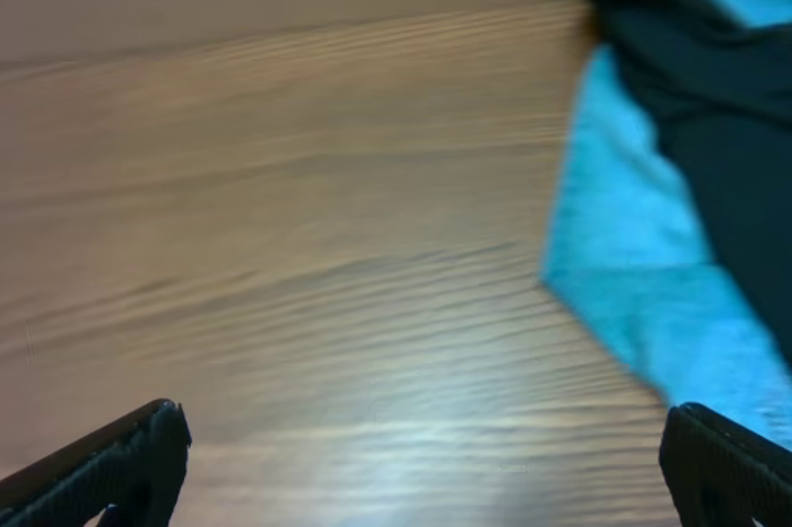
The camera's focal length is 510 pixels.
How should I move, left or right, to get my gripper in line with the black fabric at (x=791, y=117)?
Answer: Right
distance camera the black fabric at (x=791, y=117)
Answer: 0.386 m
